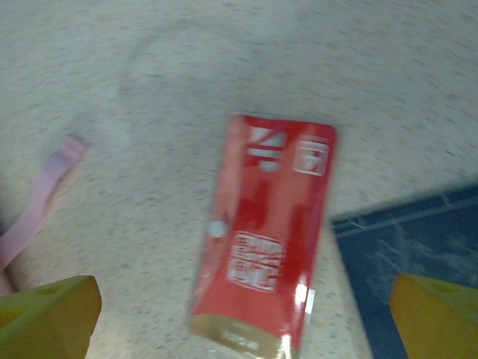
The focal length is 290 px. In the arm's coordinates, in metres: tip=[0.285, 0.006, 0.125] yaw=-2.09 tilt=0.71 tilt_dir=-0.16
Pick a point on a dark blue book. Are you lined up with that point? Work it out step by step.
Dark blue book: pixel (426, 237)
Where the gripper would land if lowered vertically: (290, 265)
Gap right in the picture: about 0.080 m
Gap up in the picture: about 0.017 m
Picture right, in the arm's axes = (cos(yaw), sin(yaw)) = (cos(-2.09), sin(-2.09)) = (-0.496, -0.868)
Picture up, in the arm's axes = (-sin(yaw), cos(yaw)) = (0.868, -0.496)
Move = gap right * picture right + gap up * picture up = 0.080 * (-0.496, -0.868) + 0.017 * (0.868, -0.496) = (-0.025, -0.078) m
Target = tip + move = (0.285, 0.006) + (-0.025, -0.078) = (0.260, -0.072) m
Length of the move = sqrt((-0.025)^2 + (-0.078)^2) = 0.082 m
Lined up (within 0.02 m)? 0.082 >= 0.02, so no
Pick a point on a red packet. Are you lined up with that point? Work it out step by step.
Red packet: pixel (252, 291)
Where the gripper would land if lowered vertically: (290, 265)
Gap right in the picture: about -0.027 m
Gap up in the picture: about -0.018 m
Picture right, in the arm's axes = (cos(yaw), sin(yaw)) = (cos(-2.09), sin(-2.09)) = (-0.496, -0.868)
Picture up, in the arm's axes = (-sin(yaw), cos(yaw)) = (0.868, -0.496)
Move = gap right * picture right + gap up * picture up = -0.027 * (-0.496, -0.868) + (-0.018) * (0.868, -0.496) = (-0.002, 0.032) m
Target = tip + move = (0.285, 0.006) + (-0.002, 0.032) = (0.283, 0.038) m
Length of the move = sqrt((-0.002)^2 + 0.032^2) = 0.032 m
Lined up (within 0.02 m)? 0.032 >= 0.02, so no
